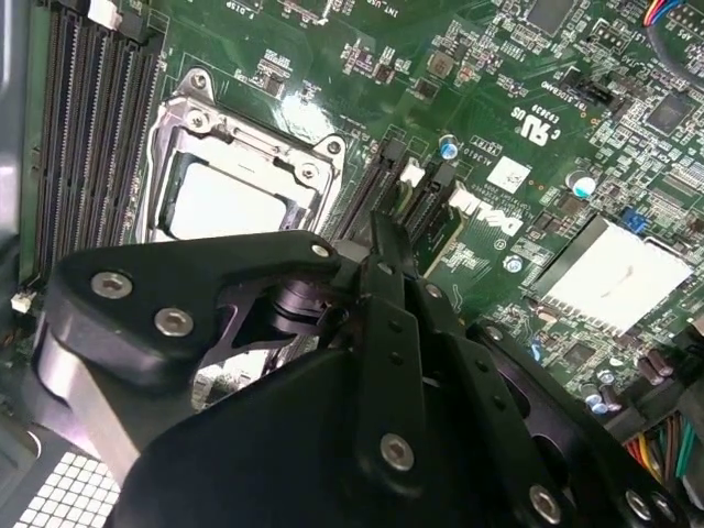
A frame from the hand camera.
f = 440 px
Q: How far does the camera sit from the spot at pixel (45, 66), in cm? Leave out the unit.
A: 16.2
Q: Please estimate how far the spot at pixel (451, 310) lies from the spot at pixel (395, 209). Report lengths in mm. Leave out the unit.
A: 66
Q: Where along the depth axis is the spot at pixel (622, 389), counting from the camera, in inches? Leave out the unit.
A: 9.0
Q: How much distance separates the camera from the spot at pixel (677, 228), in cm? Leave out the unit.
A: 17.7
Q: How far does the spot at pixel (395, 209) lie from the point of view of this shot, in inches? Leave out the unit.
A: 7.0
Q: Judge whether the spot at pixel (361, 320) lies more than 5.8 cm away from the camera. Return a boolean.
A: True
